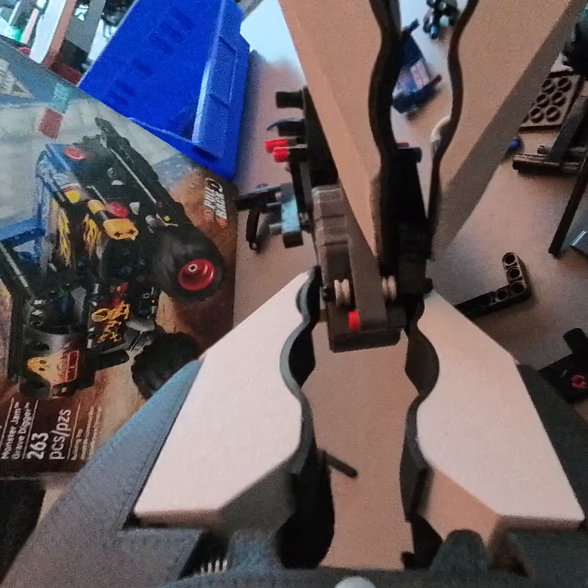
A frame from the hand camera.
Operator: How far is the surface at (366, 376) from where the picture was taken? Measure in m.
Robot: 0.227 metres.
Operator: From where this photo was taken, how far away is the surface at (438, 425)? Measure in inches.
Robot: 2.8 inches.
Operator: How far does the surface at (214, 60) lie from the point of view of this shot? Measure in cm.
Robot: 42.7 centimetres.
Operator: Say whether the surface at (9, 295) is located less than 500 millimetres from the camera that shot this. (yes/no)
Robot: Yes.
